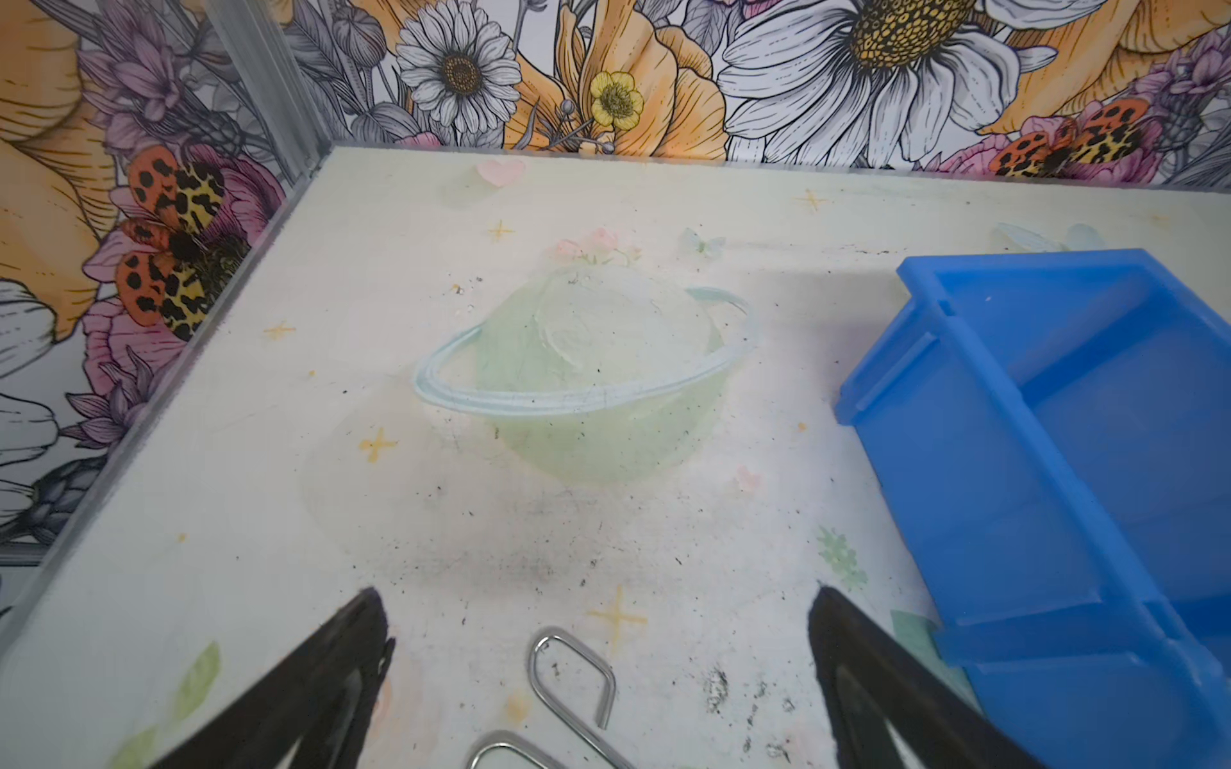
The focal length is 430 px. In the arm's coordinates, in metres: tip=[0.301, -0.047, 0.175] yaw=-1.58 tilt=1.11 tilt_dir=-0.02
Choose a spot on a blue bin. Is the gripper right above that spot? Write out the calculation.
Blue bin: at (1045, 527)
Going straight down, the gripper lands at: (588, 678)
Gap right in the picture ≈ 0.192 m
Gap up in the picture ≈ 0.043 m
Picture right, in the arm's axes = (cos(yaw), sin(yaw)) = (cos(-1.58), sin(-1.58)) = (-0.009, -1.000)
Picture up, in the arm's axes = (-sin(yaw), cos(yaw)) = (1.000, -0.009)
Move = gap right × picture right + gap up × picture up = 0.192 × (-0.009, -1.000) + 0.043 × (1.000, -0.009) = (0.041, -0.192) m
Target = tip + move = (0.301, -0.047) + (0.041, -0.192) = (0.342, -0.239) m
Length of the move = √(0.041² + (-0.192)²) = 0.196 m
Lined up (within 0.02 m)? 0.196 ≥ 0.02, so no
